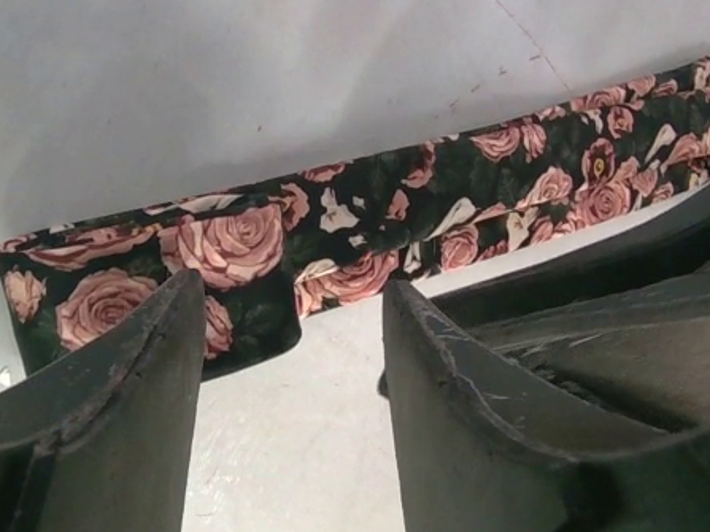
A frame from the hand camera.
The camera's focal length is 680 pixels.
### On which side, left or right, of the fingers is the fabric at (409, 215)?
right

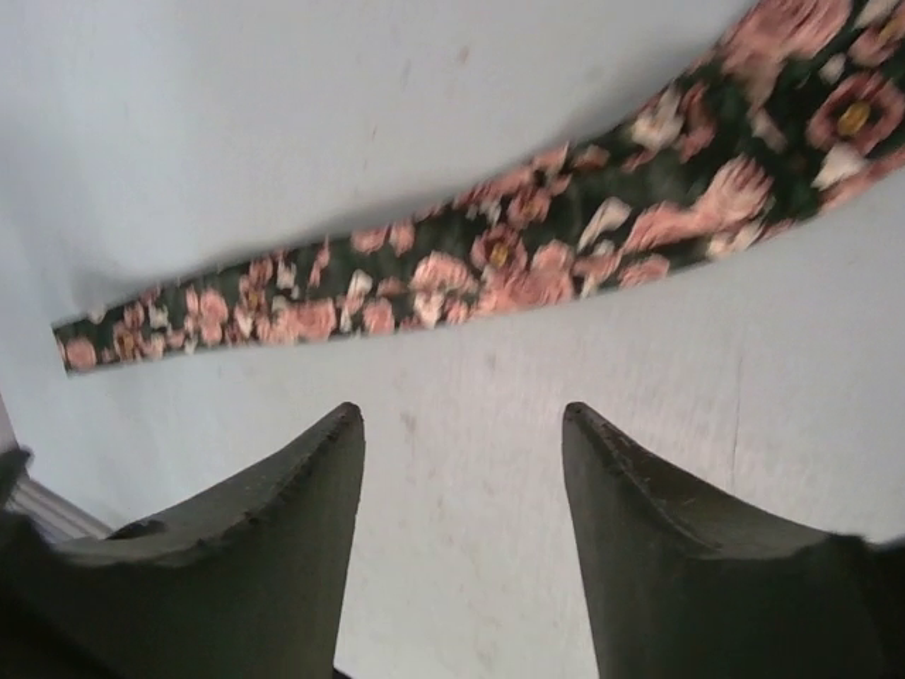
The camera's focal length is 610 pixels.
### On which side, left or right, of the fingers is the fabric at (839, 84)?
right

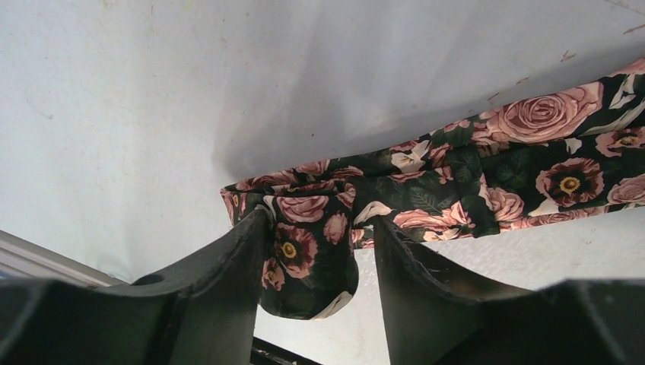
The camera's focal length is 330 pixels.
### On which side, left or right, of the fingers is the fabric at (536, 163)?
right

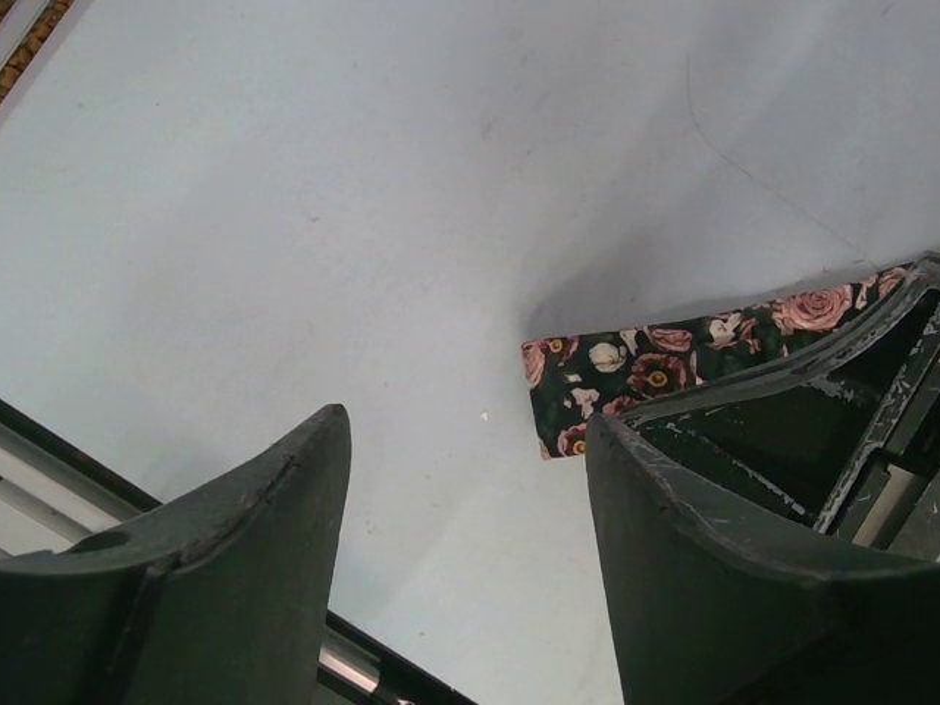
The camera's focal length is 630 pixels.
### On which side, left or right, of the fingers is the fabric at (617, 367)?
right

